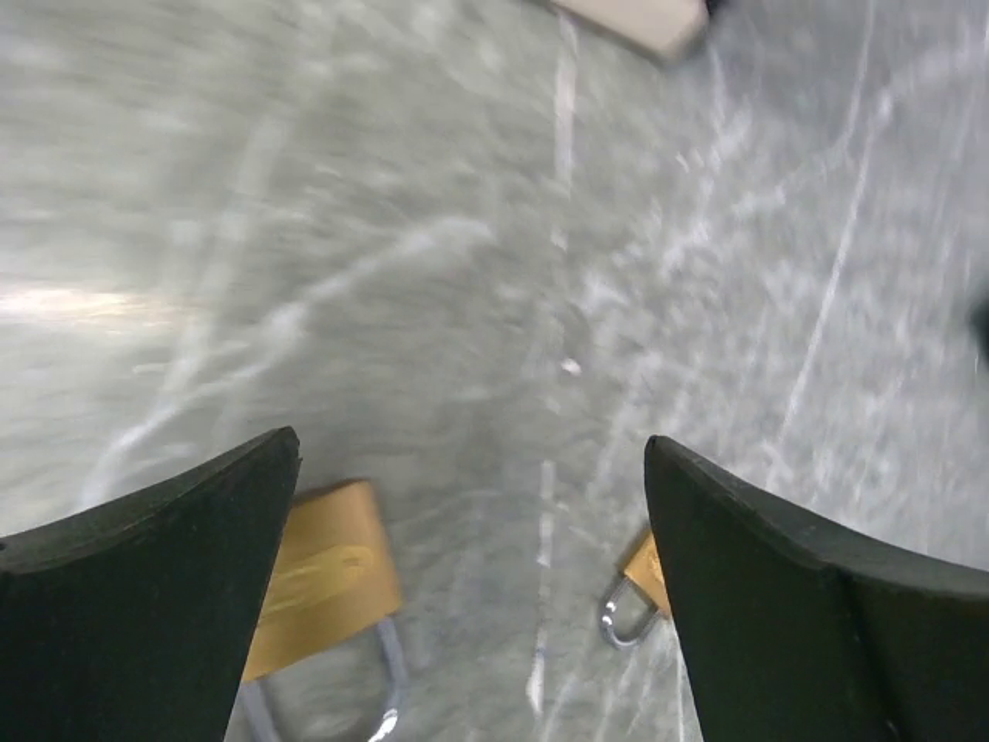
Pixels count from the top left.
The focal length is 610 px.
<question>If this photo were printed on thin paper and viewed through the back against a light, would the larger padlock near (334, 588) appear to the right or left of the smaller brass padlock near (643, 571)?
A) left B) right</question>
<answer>B</answer>
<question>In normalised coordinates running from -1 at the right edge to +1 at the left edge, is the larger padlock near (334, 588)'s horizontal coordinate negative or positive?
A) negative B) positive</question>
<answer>B</answer>
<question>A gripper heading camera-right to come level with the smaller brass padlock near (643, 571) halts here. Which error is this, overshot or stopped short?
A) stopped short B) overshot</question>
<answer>A</answer>
